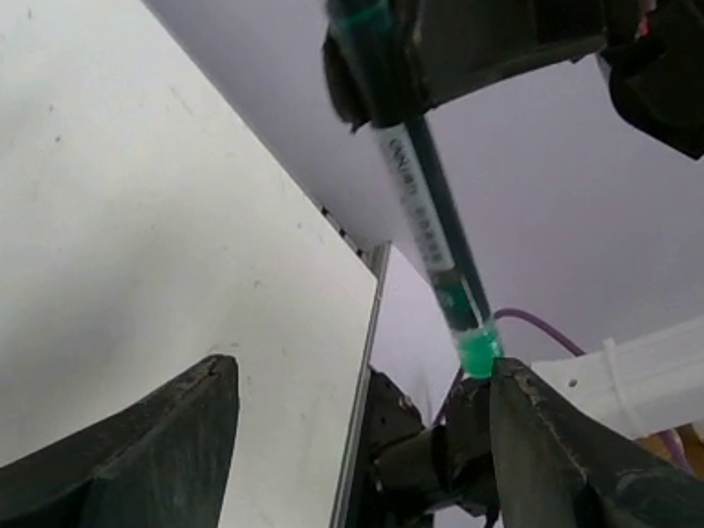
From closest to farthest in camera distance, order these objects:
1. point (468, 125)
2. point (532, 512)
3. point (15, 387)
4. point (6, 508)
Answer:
point (6, 508), point (532, 512), point (15, 387), point (468, 125)

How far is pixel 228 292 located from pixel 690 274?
515 mm

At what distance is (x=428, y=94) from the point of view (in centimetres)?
11.9

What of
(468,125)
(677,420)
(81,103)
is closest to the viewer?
(677,420)

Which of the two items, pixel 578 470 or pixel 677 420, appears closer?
pixel 578 470

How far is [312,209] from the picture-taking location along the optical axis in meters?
0.678

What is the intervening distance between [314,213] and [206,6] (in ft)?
0.669

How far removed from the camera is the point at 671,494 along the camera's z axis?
0.242 feet

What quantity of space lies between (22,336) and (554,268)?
56.4cm

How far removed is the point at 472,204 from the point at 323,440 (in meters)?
0.315

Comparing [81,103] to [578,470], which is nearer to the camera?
[578,470]

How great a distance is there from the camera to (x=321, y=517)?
49.9cm

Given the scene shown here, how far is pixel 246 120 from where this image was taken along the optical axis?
2.286 ft

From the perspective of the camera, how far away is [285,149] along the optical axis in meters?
0.719

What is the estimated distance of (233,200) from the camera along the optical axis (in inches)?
22.62

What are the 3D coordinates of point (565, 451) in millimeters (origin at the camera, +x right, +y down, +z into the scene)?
(27, 24, 90)

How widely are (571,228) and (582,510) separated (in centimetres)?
70.5

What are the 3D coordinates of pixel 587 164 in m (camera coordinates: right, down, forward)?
(0.231, -0.098, 0.697)

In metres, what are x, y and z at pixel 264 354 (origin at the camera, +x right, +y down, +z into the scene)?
(-0.063, 0.066, 0.525)

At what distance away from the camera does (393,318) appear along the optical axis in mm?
711

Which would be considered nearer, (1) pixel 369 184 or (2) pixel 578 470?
(2) pixel 578 470

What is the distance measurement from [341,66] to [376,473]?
0.476m

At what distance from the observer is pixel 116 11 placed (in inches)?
21.73
